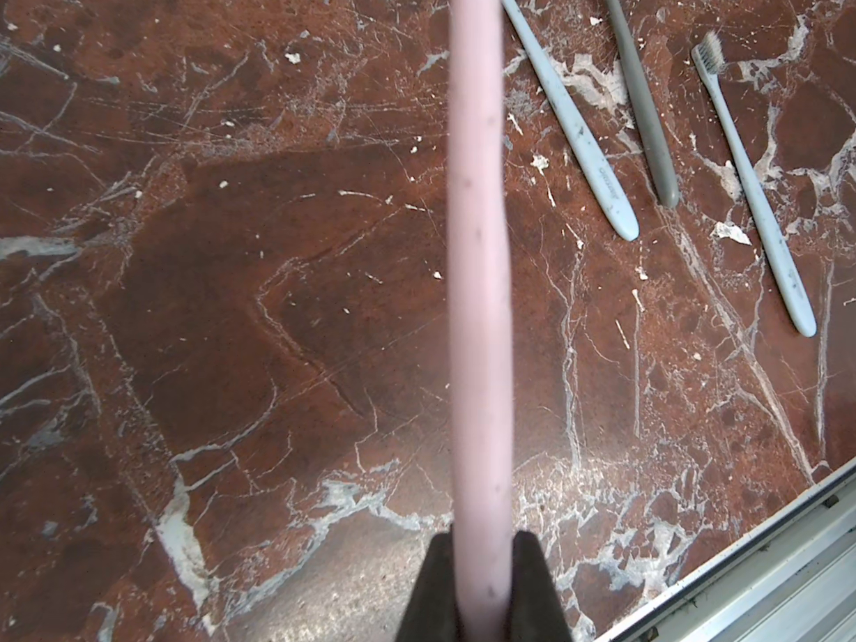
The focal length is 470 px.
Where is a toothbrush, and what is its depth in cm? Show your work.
Pixel: (709, 60)
Edges: (702, 40), (805, 336)
Size in the image = sqrt((805 - 702)**2 + (336 - 40)**2) = 313 px
True size ~ 18.2 cm
Depth = focal length * true size / size in the image = 470 * 18.2 / 313 = 27.3 cm
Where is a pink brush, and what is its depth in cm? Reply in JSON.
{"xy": [477, 226], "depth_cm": 6.6}
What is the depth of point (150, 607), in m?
0.171
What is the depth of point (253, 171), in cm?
20.4
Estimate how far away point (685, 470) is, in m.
0.254
